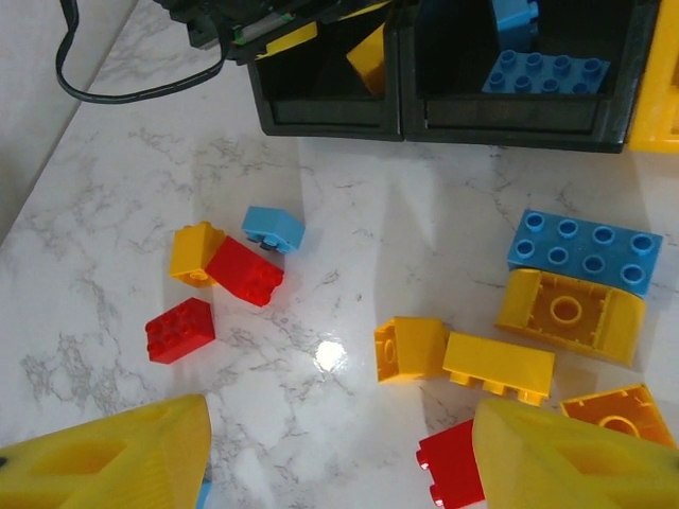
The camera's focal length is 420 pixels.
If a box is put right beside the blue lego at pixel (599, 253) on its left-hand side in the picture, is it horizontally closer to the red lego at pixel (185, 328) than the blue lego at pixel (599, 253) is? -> yes
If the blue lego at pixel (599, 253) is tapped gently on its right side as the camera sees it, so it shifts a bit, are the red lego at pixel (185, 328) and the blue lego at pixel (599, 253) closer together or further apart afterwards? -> closer together
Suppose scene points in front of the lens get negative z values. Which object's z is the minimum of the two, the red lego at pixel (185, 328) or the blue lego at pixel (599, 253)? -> the red lego
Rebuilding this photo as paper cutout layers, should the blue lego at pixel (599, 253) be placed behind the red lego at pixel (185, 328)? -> no
